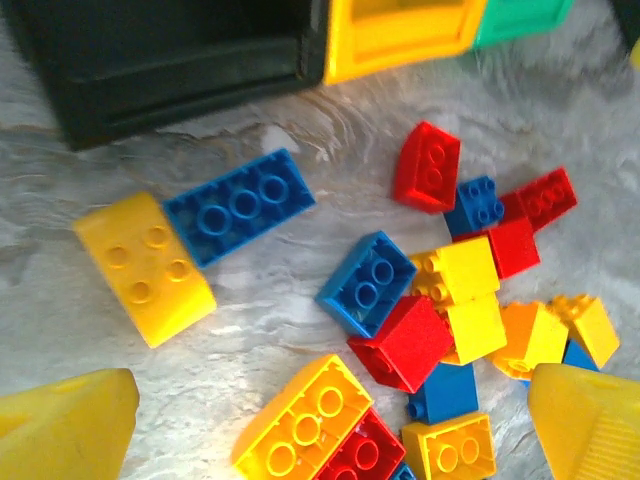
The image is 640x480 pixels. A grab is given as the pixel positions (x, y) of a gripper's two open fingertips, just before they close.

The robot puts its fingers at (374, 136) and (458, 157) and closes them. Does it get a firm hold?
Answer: Yes

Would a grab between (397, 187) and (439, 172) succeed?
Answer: No

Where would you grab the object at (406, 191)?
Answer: [[399, 232], [421, 115]]

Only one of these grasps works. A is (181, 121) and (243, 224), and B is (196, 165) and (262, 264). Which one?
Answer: B

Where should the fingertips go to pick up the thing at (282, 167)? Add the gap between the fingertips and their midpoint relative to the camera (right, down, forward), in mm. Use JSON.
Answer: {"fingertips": [[178, 176], [238, 276]], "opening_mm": 55, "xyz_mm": [-55, -6, 185]}

